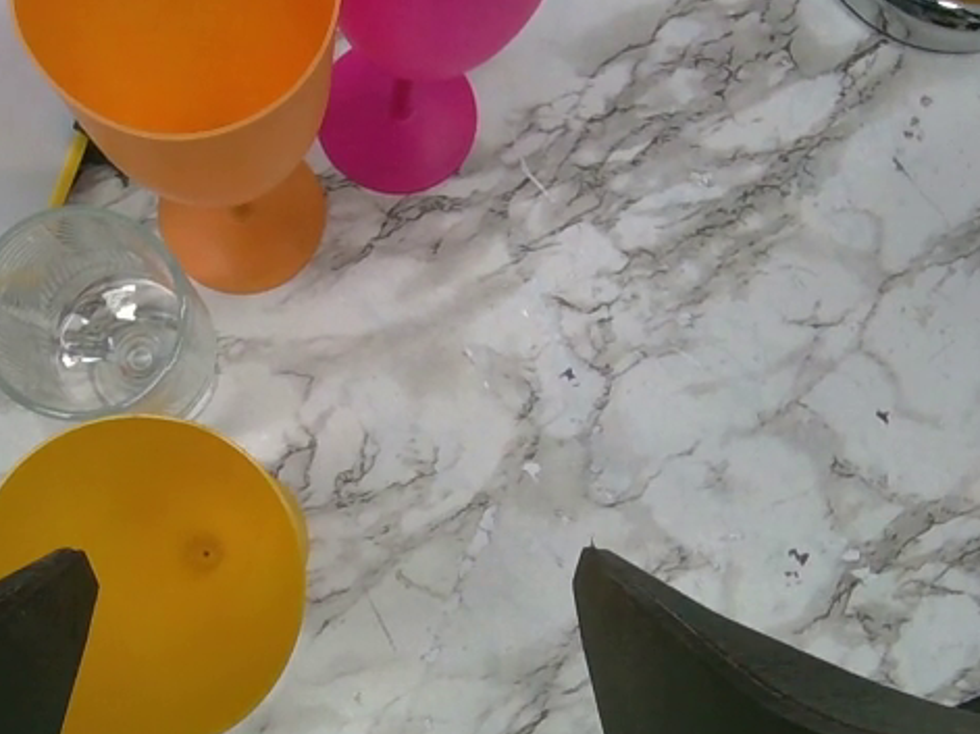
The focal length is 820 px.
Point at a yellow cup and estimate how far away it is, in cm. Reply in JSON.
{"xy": [190, 535], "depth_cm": 23.2}
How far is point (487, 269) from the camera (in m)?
0.377
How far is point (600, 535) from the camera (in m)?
0.374
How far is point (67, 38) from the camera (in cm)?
22.7
